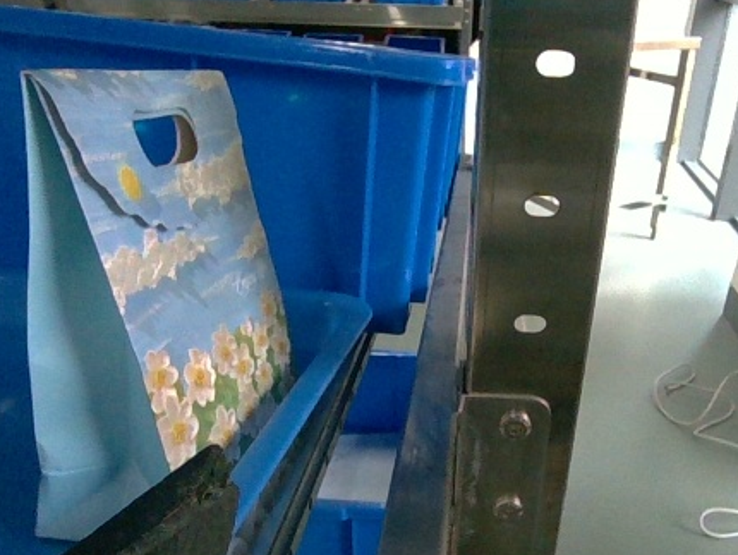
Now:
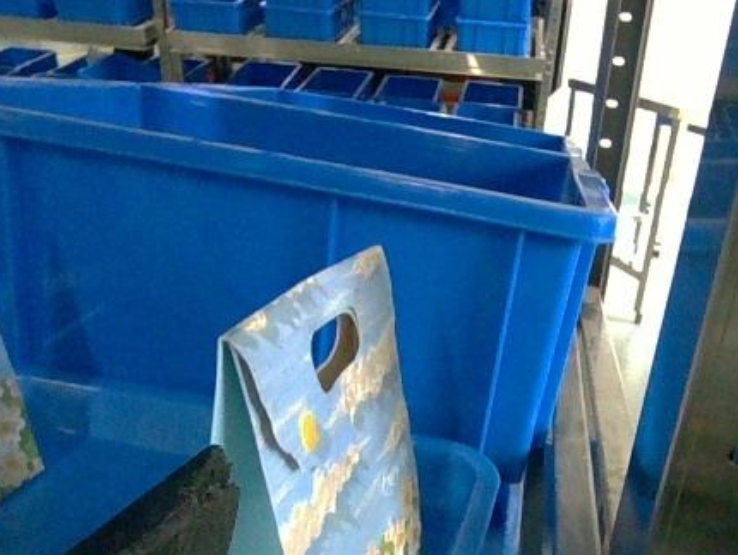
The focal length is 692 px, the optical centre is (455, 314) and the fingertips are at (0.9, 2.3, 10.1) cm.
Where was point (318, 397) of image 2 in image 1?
[143, 162]
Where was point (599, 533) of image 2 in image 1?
[460, 344]
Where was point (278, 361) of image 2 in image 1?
[90, 110]
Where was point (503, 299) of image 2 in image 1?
[365, 148]
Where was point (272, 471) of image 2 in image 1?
[89, 203]
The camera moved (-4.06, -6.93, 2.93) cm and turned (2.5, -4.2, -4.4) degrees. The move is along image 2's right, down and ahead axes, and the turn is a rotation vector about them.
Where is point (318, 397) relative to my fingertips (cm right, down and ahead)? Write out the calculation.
Match in image 1: (143, 162)
Lens distortion: small
Without the rotation = (143, 162) rotated by (-2.5, 4.2, 4.4) degrees = (215, 177)
Shift in y = 177 - 397 = -220 px
Pixels from centre = 177 - 314 = -137 px
Depth = (focal length * move down - pixels from centre * move ahead) / shift = (692 * (-6.93) - (-137) * 2.93) / (-220) = (-4795.56 - (-401.41)) / (-220) = -4394.15 / (-220) = 20.0 cm
Right of the camera = (x - centre x) * depth / focal length = (318 - 455) * 20.0 / 692 = -4.0 cm
Down from the camera = (y - centre y) * depth / focal length = (397 - 314) * 20.0 / 692 = 2.4 cm
Offset = (right, down, depth) - fingertips = (-4.0, 2.4, 20.0) - (0.9, 2.3, 10.1) = (-4.9, 0.1, 9.9) cm
Would closing now pinch that exact spot? no
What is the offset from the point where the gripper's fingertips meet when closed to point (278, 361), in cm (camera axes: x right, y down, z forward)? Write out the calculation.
Match in image 1: (90, 110)
Lens distortion: small
Without the rotation = (90, 110) rotated by (-2.5, 4.2, 4.4) degrees = (171, 125)
Shift in y = 125 - 361 = -236 px
Pixels from centre = 125 - 314 = -189 px
Depth = (focal length * move down - pixels from centre * move ahead) / shift = (692 * (-6.93) - (-189) * 2.93) / (-236) = (-4795.56 - (-553.77)) / (-236) = -4241.79 / (-236) = 18.0 cm
Right of the camera = (x - centre x) * depth / focal length = (278 - 455) * 18.0 / 692 = -4.6 cm
Down from the camera = (y - centre y) * depth / focal length = (361 - 314) * 18.0 / 692 = 1.2 cm
Offset = (right, down, depth) - fingertips = (-4.6, 1.2, 18.0) - (0.9, 2.3, 10.1) = (-5.5, -1.1, 7.9) cm
Would closing now pinch that exact spot? no
